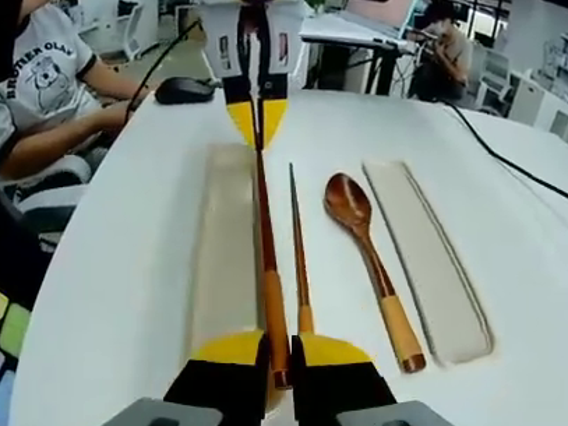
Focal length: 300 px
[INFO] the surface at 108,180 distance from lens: 25.8 centimeters
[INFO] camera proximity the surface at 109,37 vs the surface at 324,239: The surface at 324,239
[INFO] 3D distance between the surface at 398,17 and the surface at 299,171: 37.3 centimeters
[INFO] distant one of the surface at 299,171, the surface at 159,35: The surface at 159,35
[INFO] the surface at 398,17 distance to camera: 40.9 centimeters
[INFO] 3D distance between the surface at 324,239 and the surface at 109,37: 290.5 centimeters
